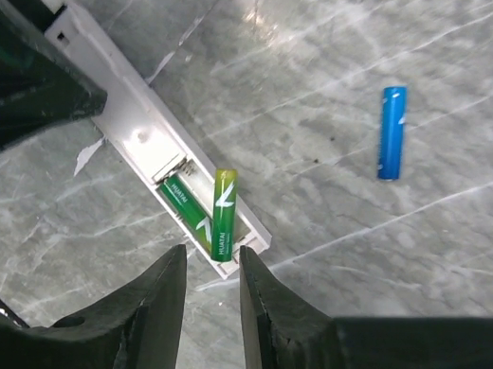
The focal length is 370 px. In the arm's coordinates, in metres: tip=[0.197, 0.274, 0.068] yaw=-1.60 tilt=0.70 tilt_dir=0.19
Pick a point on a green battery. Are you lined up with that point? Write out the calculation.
Green battery: pixel (227, 178)
Going straight down, the gripper lands at: (221, 239)
Error right in the image ≈ 0.002 m
Error up in the image ≈ 0.028 m
Image right, in the arm's axes = (cos(yaw), sin(yaw)) = (cos(-1.60), sin(-1.60)) = (-0.029, -1.000)
Image up, in the arm's axes = (-sin(yaw), cos(yaw)) = (1.000, -0.029)
Move = error right × image right + error up × image up = 0.002 × (-0.029, -1.000) + 0.028 × (1.000, -0.029) = (0.028, -0.003) m
Target = tip + move = (0.197, 0.274) + (0.028, -0.003) = (0.225, 0.271) m
Distance to move = √(0.028² + (-0.003)²) = 0.028 m
Lined up (within 0.02 m)? 0.028 ≥ 0.02, so no
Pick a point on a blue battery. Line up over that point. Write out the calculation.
Blue battery: pixel (394, 95)
Going straight down, the gripper lands at: (221, 239)
Error right in the image ≈ 0.076 m
Error up in the image ≈ 0.065 m
Image right, in the arm's axes = (cos(yaw), sin(yaw)) = (cos(-1.60), sin(-1.60)) = (-0.029, -1.000)
Image up, in the arm's axes = (-sin(yaw), cos(yaw)) = (1.000, -0.029)
Move = error right × image right + error up × image up = 0.076 × (-0.029, -1.000) + 0.065 × (1.000, -0.029) = (0.063, -0.078) m
Target = tip + move = (0.197, 0.274) + (0.063, -0.078) = (0.260, 0.196) m
Distance to move = √(0.063² + (-0.078)²) = 0.100 m
Lined up before the move (within 0.02 m)? 0.100 ≥ 0.02, so no
